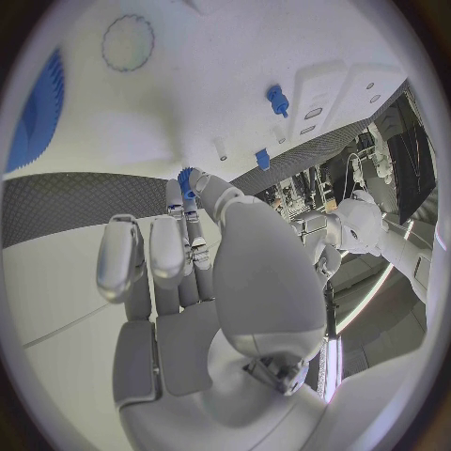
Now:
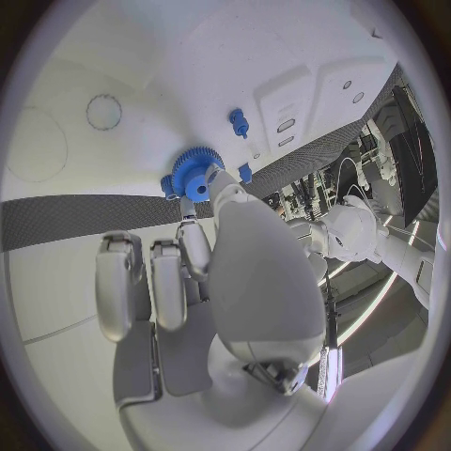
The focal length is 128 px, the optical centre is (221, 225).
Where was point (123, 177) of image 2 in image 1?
[132, 150]
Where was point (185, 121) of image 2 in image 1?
[224, 85]
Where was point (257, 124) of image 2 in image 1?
[291, 107]
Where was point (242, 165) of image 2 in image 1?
[260, 151]
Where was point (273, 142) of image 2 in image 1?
[297, 129]
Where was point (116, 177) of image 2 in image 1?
[122, 149]
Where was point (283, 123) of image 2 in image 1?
[312, 110]
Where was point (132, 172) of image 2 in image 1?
[145, 144]
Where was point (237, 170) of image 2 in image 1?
[254, 156]
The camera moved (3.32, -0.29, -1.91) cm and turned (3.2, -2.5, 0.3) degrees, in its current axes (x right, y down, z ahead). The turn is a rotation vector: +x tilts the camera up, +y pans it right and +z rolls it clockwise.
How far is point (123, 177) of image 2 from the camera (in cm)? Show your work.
Match in image 1: (132, 150)
Lens distortion: too large to triangulate
Estimated depth ≈ 10.5 cm
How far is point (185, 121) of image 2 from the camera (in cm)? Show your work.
Match in image 1: (224, 85)
Lens distortion: too large to triangulate
Estimated depth ≈ 8.7 cm
